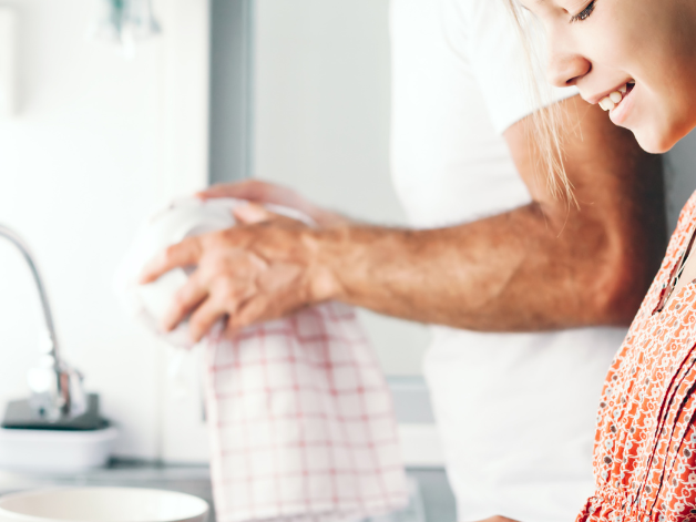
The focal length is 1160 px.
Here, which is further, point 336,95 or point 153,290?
point 336,95

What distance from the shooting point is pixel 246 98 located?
2236 mm

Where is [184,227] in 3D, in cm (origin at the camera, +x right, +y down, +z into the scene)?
(-19, -4, 132)

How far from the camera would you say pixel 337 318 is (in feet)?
4.52

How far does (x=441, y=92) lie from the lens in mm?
1325

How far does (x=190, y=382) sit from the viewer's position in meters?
1.55

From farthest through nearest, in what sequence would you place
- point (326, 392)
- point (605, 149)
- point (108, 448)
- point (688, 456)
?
1. point (108, 448)
2. point (326, 392)
3. point (605, 149)
4. point (688, 456)

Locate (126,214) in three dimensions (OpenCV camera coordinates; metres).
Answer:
(-0.42, -0.09, 2.18)

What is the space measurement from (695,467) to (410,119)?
78 cm

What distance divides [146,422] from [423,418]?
1.71 feet

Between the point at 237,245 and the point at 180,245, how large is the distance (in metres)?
0.07

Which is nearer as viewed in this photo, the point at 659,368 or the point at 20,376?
the point at 659,368

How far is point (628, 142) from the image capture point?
114 centimetres

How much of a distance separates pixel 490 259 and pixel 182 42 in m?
1.10

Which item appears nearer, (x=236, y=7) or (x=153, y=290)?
(x=153, y=290)

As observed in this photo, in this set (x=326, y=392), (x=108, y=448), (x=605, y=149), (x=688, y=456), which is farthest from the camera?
(x=108, y=448)

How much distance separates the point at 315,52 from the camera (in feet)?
7.34

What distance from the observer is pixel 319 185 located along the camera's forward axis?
2269mm

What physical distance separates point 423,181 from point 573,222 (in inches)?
9.7

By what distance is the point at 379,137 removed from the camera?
2.24 meters

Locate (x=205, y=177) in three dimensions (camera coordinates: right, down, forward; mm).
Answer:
(-268, -157, 2173)

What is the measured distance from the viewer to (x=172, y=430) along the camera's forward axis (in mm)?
2176

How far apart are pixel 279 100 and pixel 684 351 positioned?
64.2 inches
